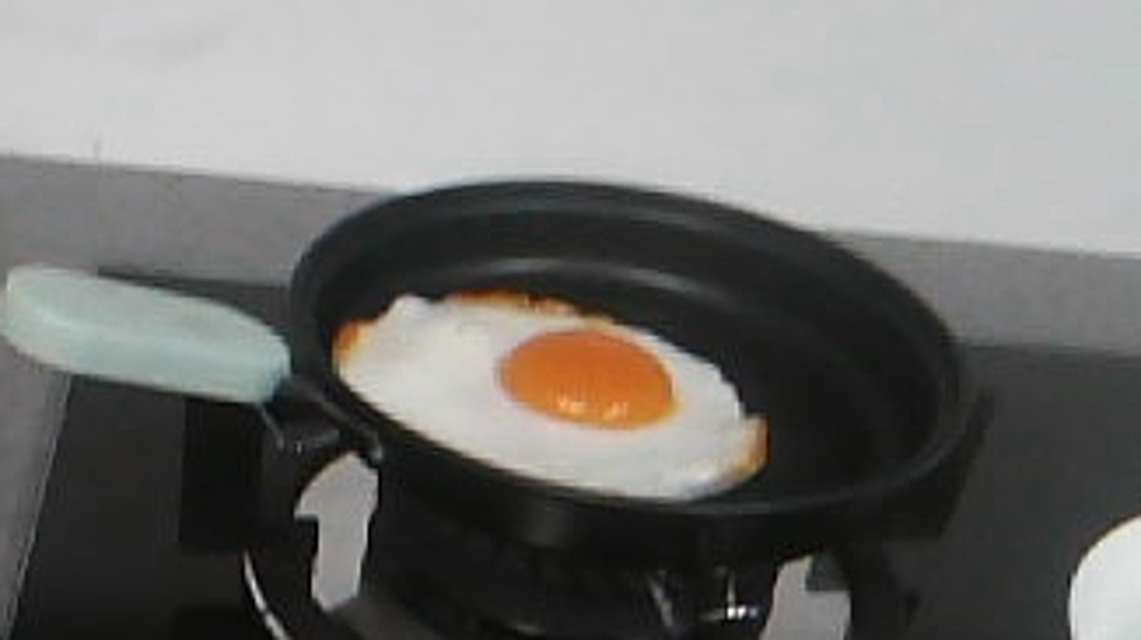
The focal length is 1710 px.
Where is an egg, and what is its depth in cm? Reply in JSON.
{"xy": [558, 393], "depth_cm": 41.4}
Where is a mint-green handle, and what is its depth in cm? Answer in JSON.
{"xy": [85, 323], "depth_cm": 33.4}
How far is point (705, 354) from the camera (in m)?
0.468
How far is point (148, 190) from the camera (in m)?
0.667
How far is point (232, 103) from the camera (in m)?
0.675
